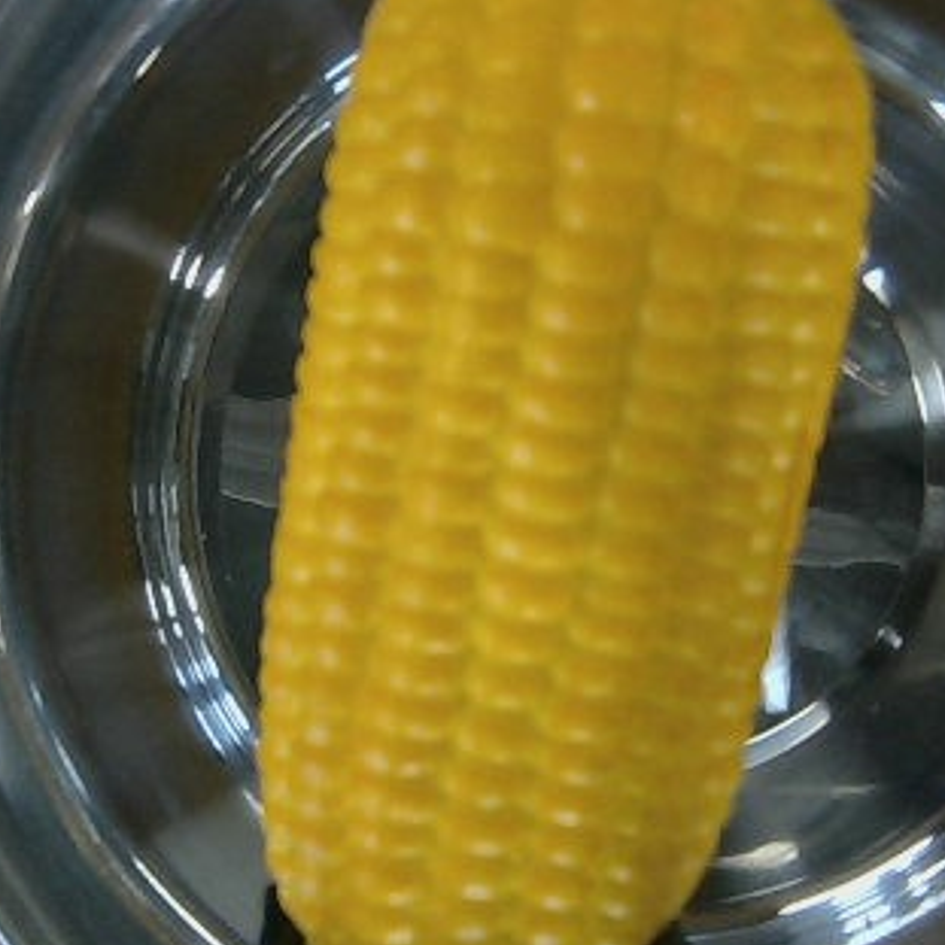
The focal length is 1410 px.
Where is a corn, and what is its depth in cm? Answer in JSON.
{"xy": [587, 259], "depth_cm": 11.5}
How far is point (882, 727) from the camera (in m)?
0.28
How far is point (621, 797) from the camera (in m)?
0.13
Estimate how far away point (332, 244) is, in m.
0.12
